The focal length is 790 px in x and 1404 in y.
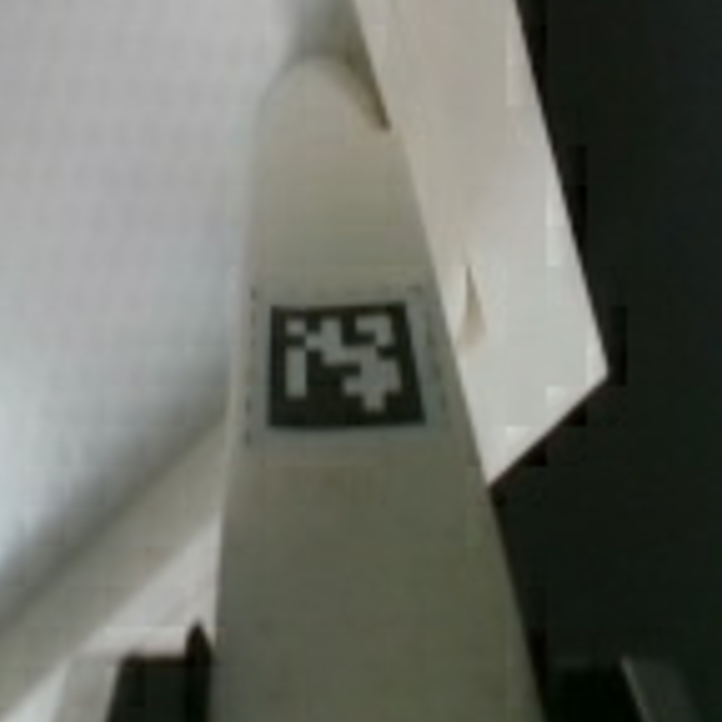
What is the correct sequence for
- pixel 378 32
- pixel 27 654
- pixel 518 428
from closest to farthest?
pixel 378 32, pixel 518 428, pixel 27 654

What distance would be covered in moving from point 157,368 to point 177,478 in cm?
1.7

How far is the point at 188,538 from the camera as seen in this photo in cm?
18.8

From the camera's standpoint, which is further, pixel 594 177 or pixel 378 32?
pixel 594 177

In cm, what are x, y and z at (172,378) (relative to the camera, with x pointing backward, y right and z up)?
(-20.0, -4.8, -0.3)

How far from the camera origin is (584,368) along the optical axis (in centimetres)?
18.0

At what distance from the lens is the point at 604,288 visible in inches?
8.14

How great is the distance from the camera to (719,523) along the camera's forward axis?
23.0cm

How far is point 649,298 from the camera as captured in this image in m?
0.209

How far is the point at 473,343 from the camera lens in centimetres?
17.6

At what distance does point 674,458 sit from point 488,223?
8.5 cm

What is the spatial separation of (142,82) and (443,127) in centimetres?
7.1

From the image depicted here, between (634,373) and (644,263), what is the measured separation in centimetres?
1.8

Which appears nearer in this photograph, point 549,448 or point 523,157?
point 523,157

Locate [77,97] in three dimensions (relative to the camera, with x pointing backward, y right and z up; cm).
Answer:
(-18.0, -6.6, 3.4)

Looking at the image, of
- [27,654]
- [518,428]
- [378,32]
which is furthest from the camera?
[27,654]

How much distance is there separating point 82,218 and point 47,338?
2.1 centimetres

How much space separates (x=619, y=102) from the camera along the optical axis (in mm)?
194

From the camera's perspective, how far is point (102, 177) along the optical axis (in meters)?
0.185

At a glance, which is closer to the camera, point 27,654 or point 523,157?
point 523,157

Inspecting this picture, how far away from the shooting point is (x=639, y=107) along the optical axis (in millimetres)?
195

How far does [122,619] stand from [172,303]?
0.044 metres

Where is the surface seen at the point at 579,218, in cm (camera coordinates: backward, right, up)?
(-20.1, 5.4, 2.0)
